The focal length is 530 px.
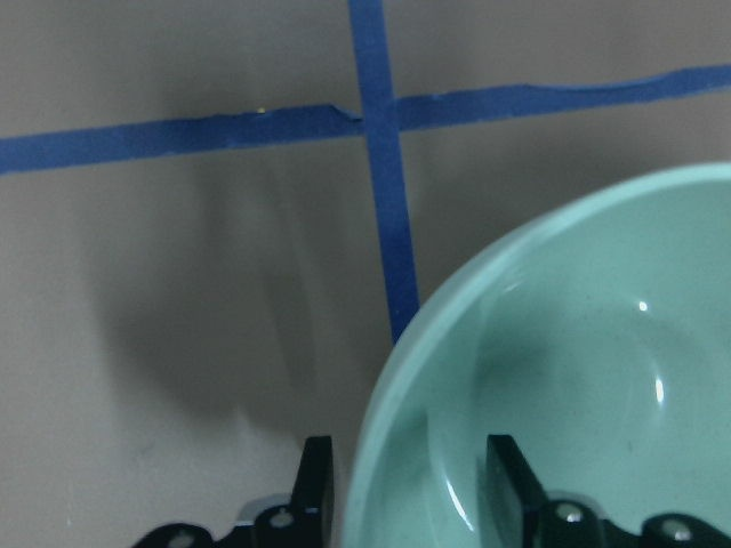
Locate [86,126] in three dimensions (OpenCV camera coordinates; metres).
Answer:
(-0.078, -0.042, 0.147)

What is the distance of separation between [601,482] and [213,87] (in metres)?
0.169

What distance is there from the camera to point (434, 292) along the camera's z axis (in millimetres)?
166

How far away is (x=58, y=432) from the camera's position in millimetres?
156

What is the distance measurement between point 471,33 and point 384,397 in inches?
4.32

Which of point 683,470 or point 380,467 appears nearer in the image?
point 380,467

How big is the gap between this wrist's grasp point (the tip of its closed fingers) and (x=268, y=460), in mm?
44

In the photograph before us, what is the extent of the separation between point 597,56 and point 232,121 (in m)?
0.114

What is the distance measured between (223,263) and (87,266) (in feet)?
0.124

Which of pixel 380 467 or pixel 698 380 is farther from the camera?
pixel 698 380

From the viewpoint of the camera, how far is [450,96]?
16.0 cm

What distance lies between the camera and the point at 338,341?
16.5 cm

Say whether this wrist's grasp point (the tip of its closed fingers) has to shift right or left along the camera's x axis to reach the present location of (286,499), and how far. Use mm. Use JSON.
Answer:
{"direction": "left", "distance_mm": 39}

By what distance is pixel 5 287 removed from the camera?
149 mm

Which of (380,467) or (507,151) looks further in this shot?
(507,151)

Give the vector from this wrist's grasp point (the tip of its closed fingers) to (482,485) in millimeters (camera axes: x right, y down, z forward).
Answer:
(22, 7, 2)

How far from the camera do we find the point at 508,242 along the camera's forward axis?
0.514ft

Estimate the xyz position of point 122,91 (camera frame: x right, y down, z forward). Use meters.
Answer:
(-0.068, -0.051, 0.147)

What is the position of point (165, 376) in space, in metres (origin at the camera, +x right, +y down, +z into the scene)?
(-0.061, 0.030, 0.158)

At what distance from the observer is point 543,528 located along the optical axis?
10.4cm

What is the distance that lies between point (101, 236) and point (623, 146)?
0.162 m

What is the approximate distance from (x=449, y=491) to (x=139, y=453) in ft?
0.309

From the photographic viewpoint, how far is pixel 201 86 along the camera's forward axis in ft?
0.491

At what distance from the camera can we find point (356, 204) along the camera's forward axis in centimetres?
16.0
